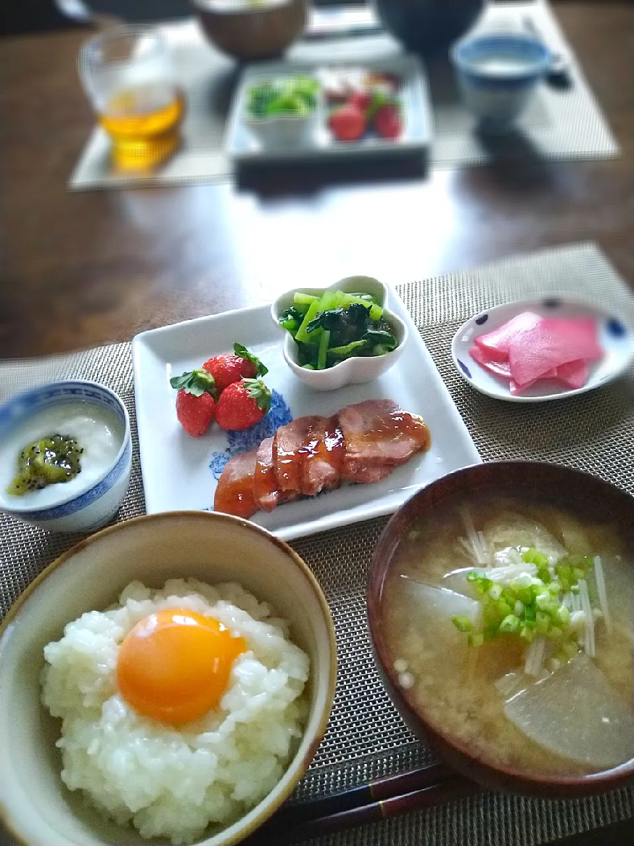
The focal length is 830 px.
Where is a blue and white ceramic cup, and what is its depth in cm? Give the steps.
Location: (498, 75)
Endpoints: (480, 127), (518, 33)
Size in pixels = √((518 - 480)² + (127 - 33)²) = 101 px
Real size ≈ 8.2 cm
Distance = focal length · real size / size in pixels = 830 · 8.2 / 101 = 67.4 cm
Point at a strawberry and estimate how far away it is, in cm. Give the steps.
Location: (195, 401)
Endpoints: (193, 371), (197, 437)
Size in pixels = √((197 - 193)² + (437 - 371)²) = 66 px
Real size ≈ 3.6 cm
Distance = focal length · real size / size in pixels = 830 · 3.6 / 66 = 45.3 cm
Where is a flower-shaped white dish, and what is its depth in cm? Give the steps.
Location: (353, 364)
Endpoints: (282, 353), (402, 322)
Size in pixels = √((402 - 282)² + (353 - 322)²) = 124 px
Real size ≈ 7.0 cm
Distance = focal length · real size / size in pixels = 830 · 7.0 / 124 = 46.9 cm
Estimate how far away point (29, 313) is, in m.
0.602
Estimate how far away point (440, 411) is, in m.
0.448
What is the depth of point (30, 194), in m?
0.679
